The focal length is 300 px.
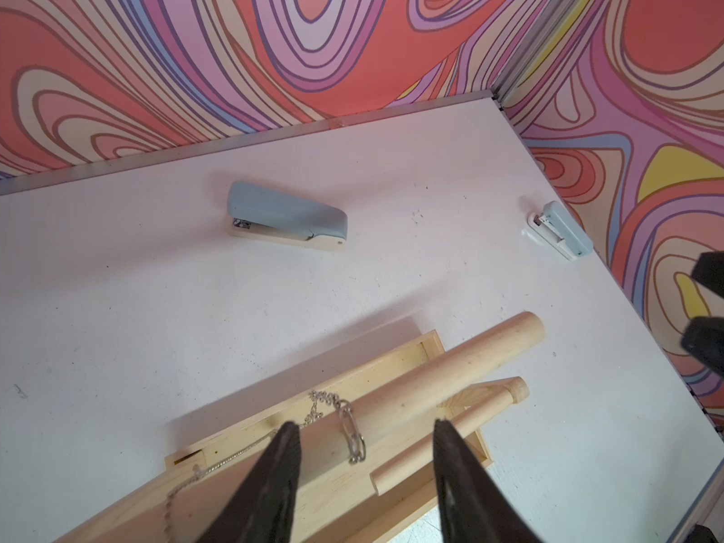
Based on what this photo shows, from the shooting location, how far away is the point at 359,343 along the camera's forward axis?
391mm

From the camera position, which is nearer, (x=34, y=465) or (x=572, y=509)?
(x=34, y=465)

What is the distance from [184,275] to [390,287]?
0.261 m

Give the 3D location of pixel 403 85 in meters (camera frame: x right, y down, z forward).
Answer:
(0.076, -0.320, 0.550)

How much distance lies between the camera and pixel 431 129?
0.560 metres

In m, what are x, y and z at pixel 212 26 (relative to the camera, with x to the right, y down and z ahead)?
(-0.167, -0.258, 0.337)

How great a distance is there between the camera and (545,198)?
1.880ft

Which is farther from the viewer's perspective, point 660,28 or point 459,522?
point 660,28

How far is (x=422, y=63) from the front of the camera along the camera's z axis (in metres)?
0.528

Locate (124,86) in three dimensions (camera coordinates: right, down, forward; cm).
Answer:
(-27.1, -19.8, 34.5)

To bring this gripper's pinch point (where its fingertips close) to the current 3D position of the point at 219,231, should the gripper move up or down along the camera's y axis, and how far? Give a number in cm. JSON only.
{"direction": "up", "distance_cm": 9.7}

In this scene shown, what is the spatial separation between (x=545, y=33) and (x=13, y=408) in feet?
3.005

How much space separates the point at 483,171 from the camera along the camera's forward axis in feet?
1.827

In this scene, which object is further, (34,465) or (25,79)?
(25,79)

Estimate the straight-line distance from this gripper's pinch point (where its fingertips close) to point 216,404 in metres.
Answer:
0.292

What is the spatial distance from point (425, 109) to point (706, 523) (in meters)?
0.742

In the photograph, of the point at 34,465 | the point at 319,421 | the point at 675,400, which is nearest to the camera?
the point at 319,421

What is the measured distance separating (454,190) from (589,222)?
322mm

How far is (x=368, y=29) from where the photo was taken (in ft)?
1.402

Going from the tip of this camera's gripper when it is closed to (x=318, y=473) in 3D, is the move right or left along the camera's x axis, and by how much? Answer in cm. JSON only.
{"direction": "left", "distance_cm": 1.8}

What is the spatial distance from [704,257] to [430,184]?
37.6 centimetres

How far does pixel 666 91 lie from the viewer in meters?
0.459

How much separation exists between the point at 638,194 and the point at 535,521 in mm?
524

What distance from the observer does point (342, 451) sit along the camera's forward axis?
0.399 feet

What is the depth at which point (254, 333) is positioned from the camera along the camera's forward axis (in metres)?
0.363

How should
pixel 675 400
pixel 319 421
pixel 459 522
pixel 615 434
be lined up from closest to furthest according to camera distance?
pixel 459 522, pixel 319 421, pixel 615 434, pixel 675 400

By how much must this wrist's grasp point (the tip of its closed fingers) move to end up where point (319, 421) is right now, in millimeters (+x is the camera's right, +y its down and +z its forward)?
(-18, 9, 30)
